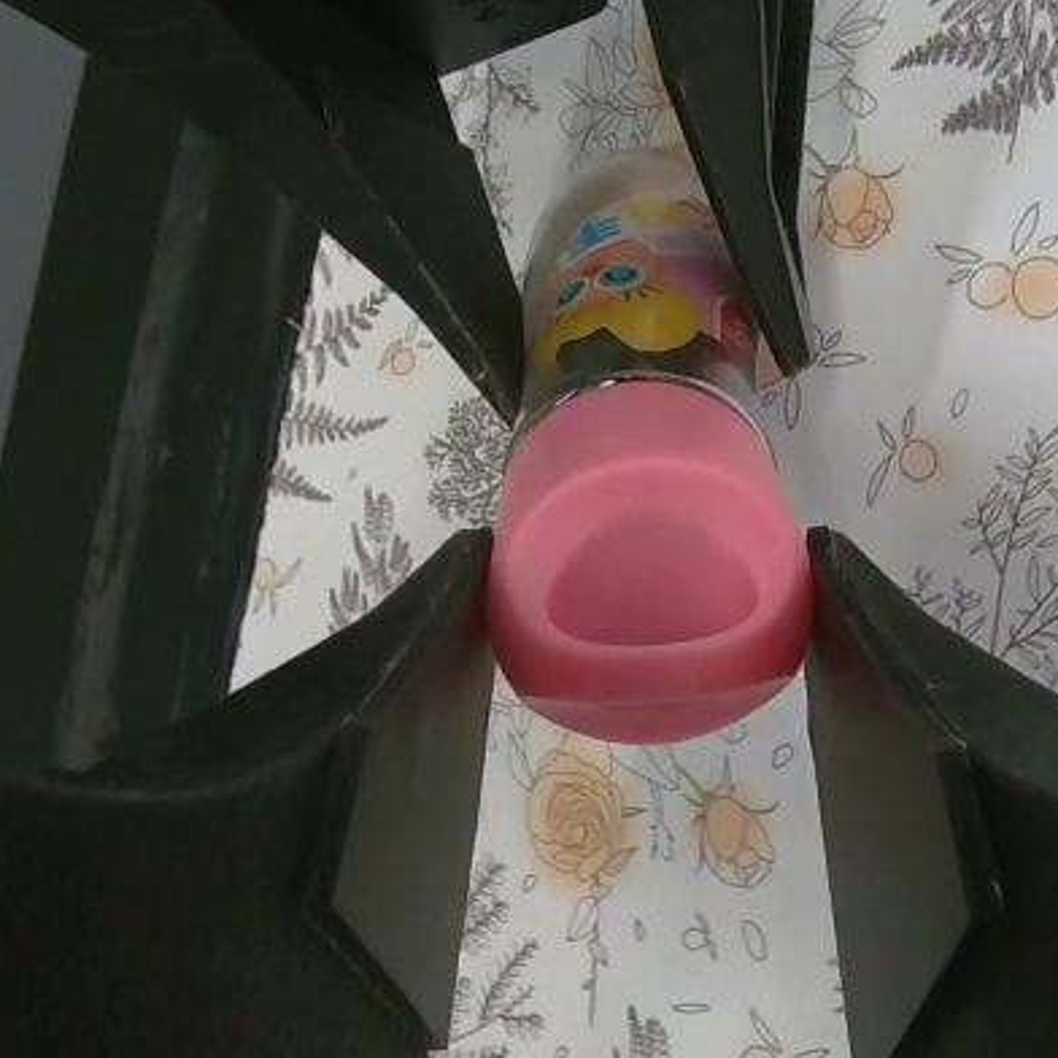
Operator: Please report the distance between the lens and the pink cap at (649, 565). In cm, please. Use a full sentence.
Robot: Relative to the camera, the pink cap at (649, 565) sits at a depth of 12.8 cm.
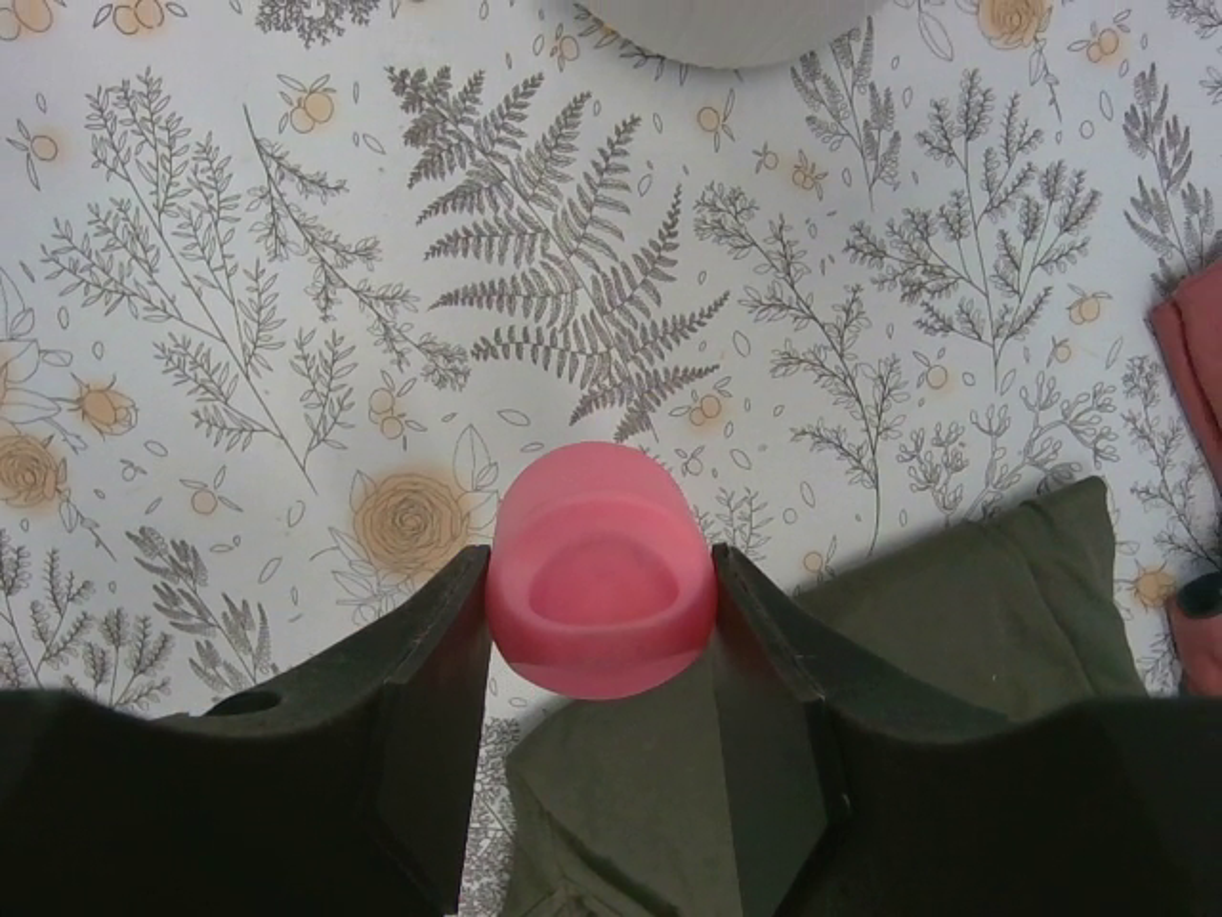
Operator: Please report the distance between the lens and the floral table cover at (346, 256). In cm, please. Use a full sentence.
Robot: Relative to the camera, the floral table cover at (346, 256) sits at a depth of 27.1 cm.
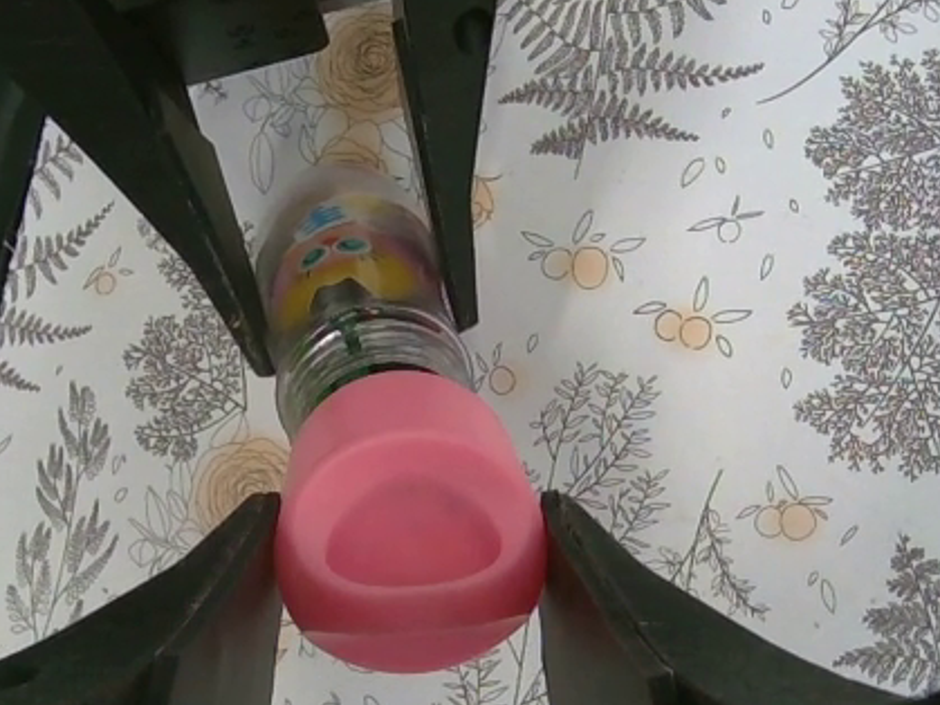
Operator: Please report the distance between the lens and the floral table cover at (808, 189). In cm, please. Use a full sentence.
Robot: Relative to the camera, the floral table cover at (808, 189) sits at a depth of 25.5 cm.
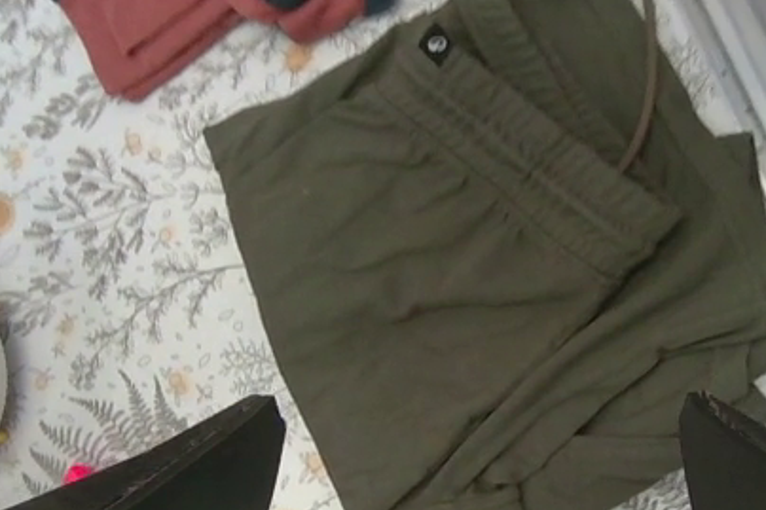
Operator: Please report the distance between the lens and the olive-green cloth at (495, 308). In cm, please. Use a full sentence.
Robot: Relative to the camera, the olive-green cloth at (495, 308) sits at a depth of 39.4 cm.
